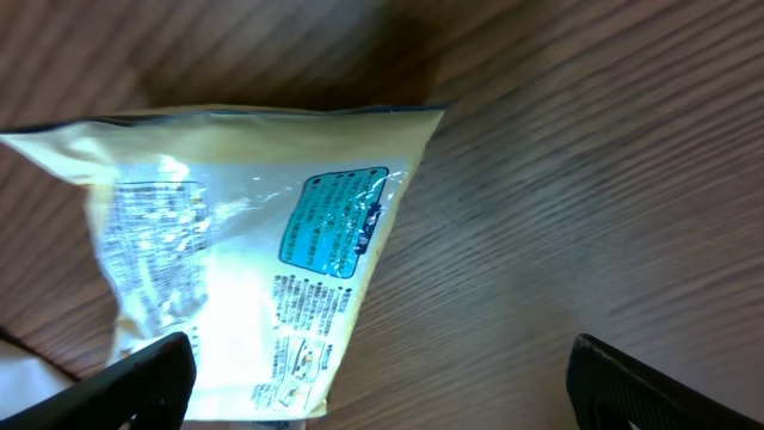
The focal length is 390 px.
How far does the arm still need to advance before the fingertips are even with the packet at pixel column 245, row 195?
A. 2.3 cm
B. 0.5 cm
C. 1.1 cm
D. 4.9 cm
D.
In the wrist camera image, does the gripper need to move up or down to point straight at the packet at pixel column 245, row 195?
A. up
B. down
A.
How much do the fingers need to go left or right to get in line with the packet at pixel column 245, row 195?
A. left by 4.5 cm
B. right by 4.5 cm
A.
